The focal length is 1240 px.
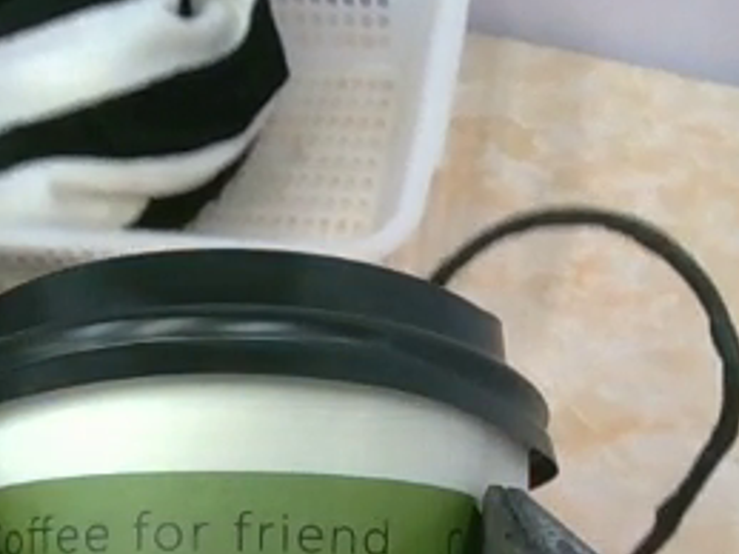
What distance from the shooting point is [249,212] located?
0.718m

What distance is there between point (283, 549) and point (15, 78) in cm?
54.2

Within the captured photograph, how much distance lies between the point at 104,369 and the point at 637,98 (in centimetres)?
66.6

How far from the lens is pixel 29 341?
128 mm

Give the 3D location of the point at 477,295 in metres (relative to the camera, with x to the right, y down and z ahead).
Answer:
(0.057, 0.011, 0.675)

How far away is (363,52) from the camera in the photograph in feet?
2.535

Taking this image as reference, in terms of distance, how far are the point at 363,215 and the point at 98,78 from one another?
17.5 cm

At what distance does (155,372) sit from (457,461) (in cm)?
3.5

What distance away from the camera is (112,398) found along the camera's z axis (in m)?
0.124

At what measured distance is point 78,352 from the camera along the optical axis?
12.5 cm

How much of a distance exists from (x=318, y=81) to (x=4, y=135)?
22.5 cm

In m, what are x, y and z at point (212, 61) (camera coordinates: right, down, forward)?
(-0.082, -0.110, 0.637)

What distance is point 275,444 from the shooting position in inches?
4.84

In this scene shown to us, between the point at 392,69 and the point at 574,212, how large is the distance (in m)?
0.151

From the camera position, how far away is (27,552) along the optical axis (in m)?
0.124

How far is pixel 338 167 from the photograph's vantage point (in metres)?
0.733

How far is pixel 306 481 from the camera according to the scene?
0.123 meters

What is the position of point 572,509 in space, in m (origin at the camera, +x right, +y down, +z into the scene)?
(0.095, 0.112, 0.595)
